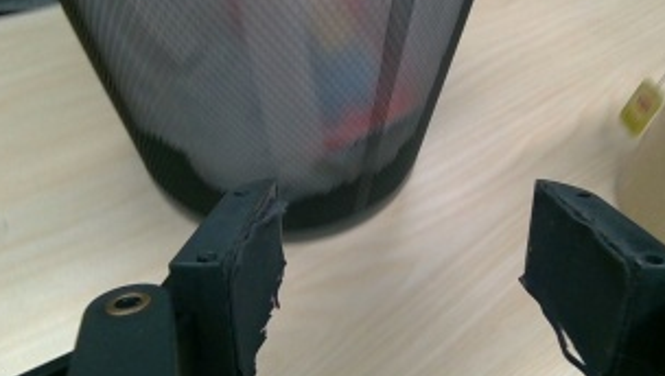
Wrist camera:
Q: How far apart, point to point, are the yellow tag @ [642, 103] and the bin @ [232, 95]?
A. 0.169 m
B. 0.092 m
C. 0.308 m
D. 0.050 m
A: C. 0.308 m
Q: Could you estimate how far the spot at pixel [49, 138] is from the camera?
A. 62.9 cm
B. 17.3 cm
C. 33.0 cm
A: C. 33.0 cm
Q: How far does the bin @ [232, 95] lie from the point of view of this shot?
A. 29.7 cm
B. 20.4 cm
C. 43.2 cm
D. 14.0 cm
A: B. 20.4 cm
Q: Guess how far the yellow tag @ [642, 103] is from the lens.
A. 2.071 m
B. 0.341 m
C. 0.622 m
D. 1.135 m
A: B. 0.341 m
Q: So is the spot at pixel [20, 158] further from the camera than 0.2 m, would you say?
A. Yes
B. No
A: A. Yes
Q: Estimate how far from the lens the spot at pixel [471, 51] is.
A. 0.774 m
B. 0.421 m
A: B. 0.421 m
